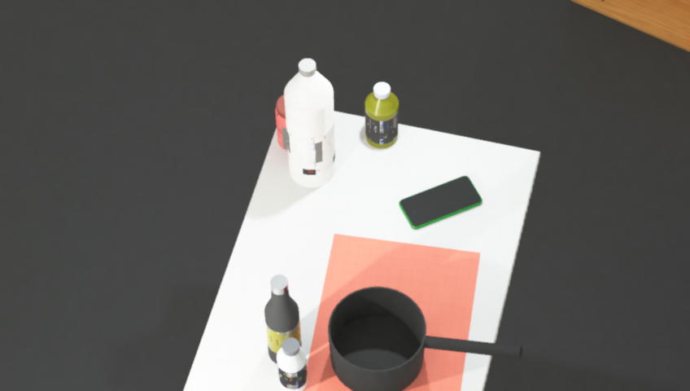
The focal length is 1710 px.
From where the picture was taken, the bottle @ (281, 316) is about 2.9 m away.
As far as I can tell, the pot @ (389, 340) is 3.0 m from the camera.
The vector from the spot at pixel (315, 177) to the pot @ (389, 340) has a length of 0.4 m.
The range from the camera to the spot at pixel (360, 298) is 3.0 m.
Of the spot at pixel (181, 72) and the spot at pixel (354, 349), the one in front from the camera's view is the spot at pixel (354, 349).
Comparing how far the phone @ (440, 202) and the spot at pixel (432, 63) are from the camera, the nearer is the phone @ (440, 202).
Along the depth axis, the spot at pixel (172, 236) lies beyond the spot at pixel (301, 182) by 1.0 m.
The range from the camera to the spot at pixel (315, 177) is 3.2 m.
